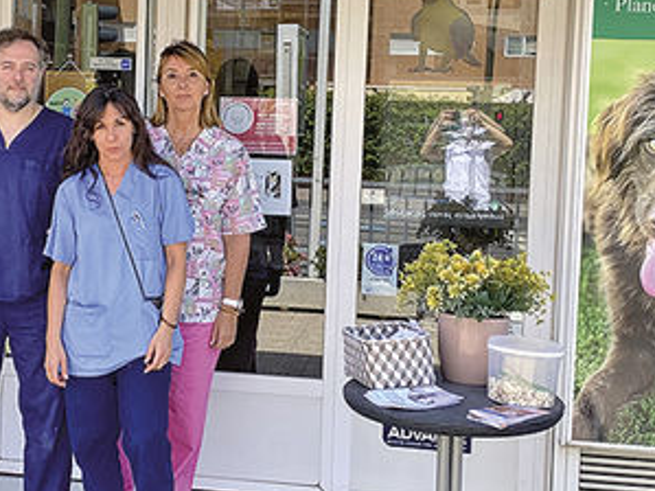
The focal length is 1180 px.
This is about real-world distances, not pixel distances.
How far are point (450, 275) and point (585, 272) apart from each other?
2.89 ft

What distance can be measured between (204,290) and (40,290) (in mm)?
622

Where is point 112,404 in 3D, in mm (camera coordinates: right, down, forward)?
(-758, 559, 4167)

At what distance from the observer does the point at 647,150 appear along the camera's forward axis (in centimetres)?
451

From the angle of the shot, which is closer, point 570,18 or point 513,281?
point 513,281

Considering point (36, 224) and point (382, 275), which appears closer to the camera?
point (36, 224)

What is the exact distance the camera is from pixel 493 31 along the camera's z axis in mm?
5093

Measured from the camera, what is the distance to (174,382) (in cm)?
451

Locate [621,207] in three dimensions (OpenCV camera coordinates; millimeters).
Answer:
(1104, -148, 4554)

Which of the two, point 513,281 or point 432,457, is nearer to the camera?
point 513,281

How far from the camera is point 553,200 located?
16.6ft

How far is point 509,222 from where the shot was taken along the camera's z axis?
515 cm

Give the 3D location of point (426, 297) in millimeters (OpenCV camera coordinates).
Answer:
(325, 169, 3981)

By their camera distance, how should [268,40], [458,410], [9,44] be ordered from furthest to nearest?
[268,40], [9,44], [458,410]

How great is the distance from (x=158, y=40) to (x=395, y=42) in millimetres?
1056

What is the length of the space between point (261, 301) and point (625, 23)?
76.7 inches

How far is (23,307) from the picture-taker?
441 centimetres

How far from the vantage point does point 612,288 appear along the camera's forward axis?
4.59 metres

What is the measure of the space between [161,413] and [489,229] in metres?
1.77

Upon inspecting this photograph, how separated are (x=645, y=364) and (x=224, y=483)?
1.94 meters

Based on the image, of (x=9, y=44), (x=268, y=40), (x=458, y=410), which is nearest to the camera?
(x=458, y=410)

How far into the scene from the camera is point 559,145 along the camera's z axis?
5.03m

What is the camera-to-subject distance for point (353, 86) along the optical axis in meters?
5.12
